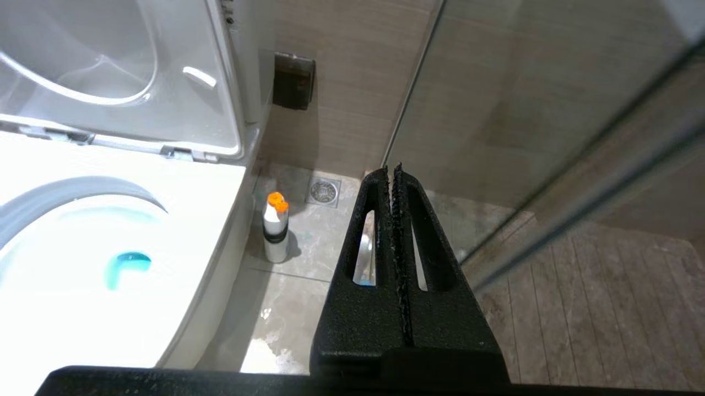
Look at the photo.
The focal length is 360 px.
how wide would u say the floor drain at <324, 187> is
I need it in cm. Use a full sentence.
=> The real width of the floor drain at <324, 187> is roughly 9.4 cm.
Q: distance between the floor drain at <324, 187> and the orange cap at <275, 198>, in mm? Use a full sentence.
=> Measured in 3D, the distance from the floor drain at <324, 187> to the orange cap at <275, 198> is 369 mm.
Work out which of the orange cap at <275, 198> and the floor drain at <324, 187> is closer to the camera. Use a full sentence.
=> Of the two, the orange cap at <275, 198> and the floor drain at <324, 187>, the one nearest the camera is the orange cap.
